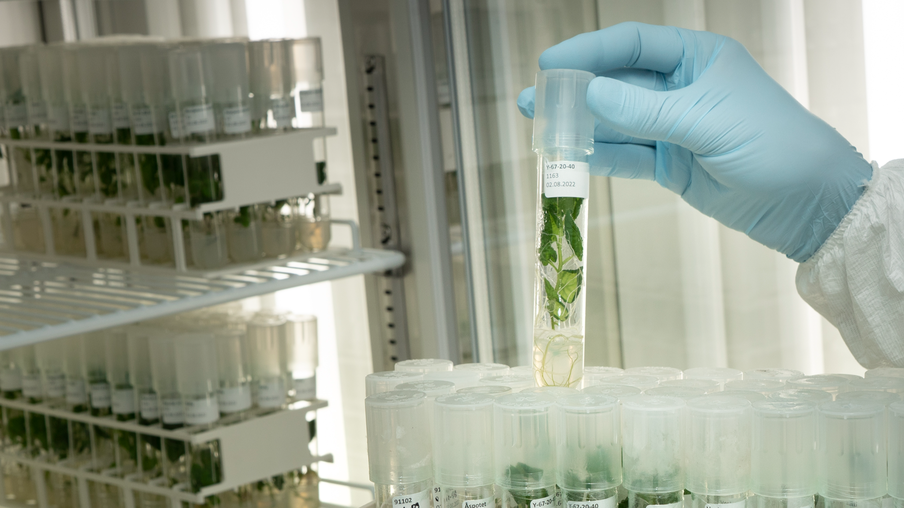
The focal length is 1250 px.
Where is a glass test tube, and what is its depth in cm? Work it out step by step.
Pixel: (560, 218)
Opposite edges: (557, 383), (562, 69)
Span in pixels = √((562 − 557)² + (383 − 69)²) = 314 px
Physical span ≈ 14.5 cm
Depth = focal length × physical span ÷ span in pixels = 1250 × 14.5 ÷ 314 = 57.7 cm
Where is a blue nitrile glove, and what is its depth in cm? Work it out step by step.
Pixel: (713, 131)
Opposite edges: (558, 44), (846, 212)
Span in pixels = √((846 − 558)² + (212 − 44)²) = 333 px
Physical span ≈ 18.0 cm
Depth = focal length × physical span ÷ span in pixels = 1250 × 18.0 ÷ 333 = 67.6 cm
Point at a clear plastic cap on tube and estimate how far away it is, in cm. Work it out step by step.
Pixel: (588, 442)
Opposite edges: (587, 393), (590, 489)
Span in pixels = √((590 − 587)² + (489 − 393)²) = 96 px
Physical span ≈ 4.0 cm
Depth = focal length × physical span ÷ span in pixels = 1250 × 4.0 ÷ 96 = 52.1 cm
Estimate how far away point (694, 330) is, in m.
0.887
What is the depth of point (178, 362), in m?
0.876
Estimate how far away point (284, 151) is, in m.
0.891
